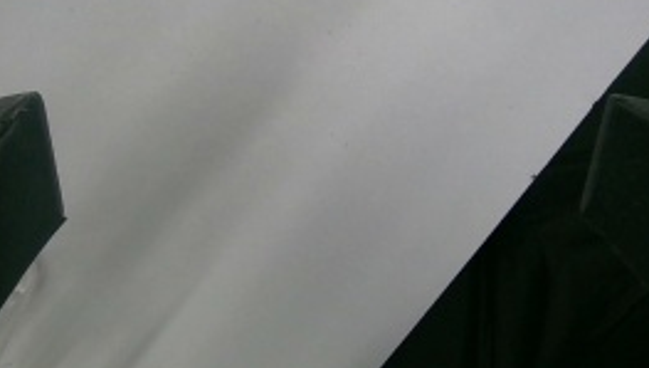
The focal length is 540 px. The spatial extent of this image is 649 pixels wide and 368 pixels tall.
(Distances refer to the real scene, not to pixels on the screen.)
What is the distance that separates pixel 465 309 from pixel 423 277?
0.11 metres

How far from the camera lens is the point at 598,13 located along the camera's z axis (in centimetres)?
20.1

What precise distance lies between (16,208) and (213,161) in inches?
3.85

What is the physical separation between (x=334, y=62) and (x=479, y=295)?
7.25 inches

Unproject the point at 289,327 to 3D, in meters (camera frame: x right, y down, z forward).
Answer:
(-0.013, 0.052, 0.198)

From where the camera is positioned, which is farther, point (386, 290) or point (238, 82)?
point (386, 290)

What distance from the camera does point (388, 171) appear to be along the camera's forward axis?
19.3 centimetres

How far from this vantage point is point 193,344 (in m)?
0.19

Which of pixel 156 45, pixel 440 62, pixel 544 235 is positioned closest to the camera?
pixel 156 45

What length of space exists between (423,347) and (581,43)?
0.583 ft

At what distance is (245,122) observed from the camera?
0.17 metres

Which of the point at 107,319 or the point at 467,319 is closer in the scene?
the point at 107,319

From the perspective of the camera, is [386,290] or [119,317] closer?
[119,317]

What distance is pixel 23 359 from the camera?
0.565 ft

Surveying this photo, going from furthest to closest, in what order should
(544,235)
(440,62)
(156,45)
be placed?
1. (544,235)
2. (440,62)
3. (156,45)

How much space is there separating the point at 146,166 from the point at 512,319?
0.23 metres

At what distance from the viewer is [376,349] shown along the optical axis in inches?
8.32

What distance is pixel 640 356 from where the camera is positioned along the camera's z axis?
312mm

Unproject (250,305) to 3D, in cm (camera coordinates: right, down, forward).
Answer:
(-2.6, 4.2, 19.1)

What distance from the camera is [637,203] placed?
0.08m

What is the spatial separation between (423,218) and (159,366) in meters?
0.11

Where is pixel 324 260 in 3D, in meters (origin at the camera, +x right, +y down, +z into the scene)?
(0.000, 0.027, 0.195)

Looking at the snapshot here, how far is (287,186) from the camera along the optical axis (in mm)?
183
